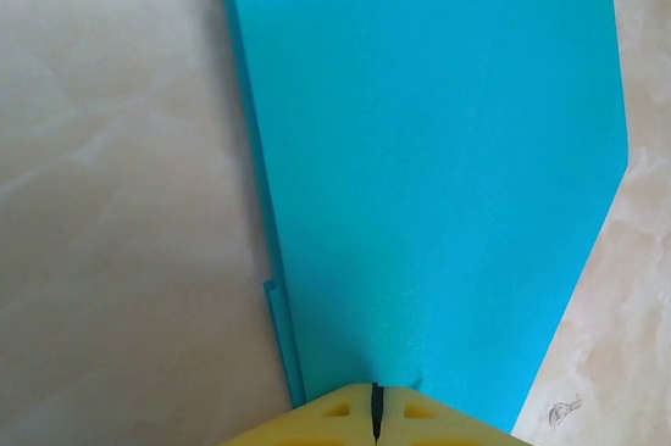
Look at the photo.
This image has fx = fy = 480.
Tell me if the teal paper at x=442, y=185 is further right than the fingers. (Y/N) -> Y
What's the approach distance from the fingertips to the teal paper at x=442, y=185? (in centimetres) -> About 2.2 centimetres
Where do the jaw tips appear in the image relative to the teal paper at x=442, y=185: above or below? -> Below
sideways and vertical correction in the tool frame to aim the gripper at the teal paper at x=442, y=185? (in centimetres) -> 1.3 centimetres right; 3.9 centimetres up
